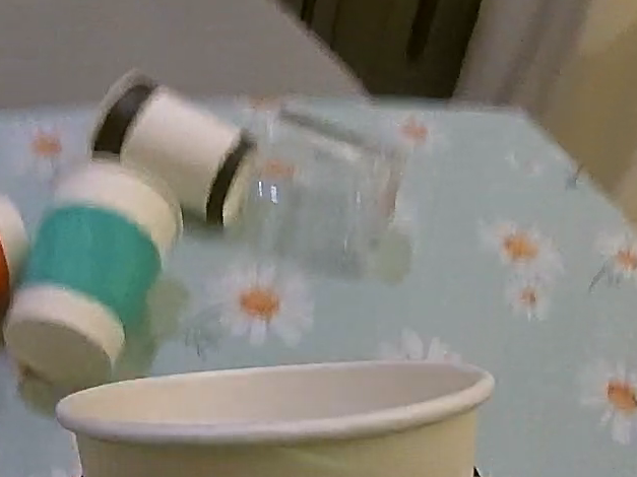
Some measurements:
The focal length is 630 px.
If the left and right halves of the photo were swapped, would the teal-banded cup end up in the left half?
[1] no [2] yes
1
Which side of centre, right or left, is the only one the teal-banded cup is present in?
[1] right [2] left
2
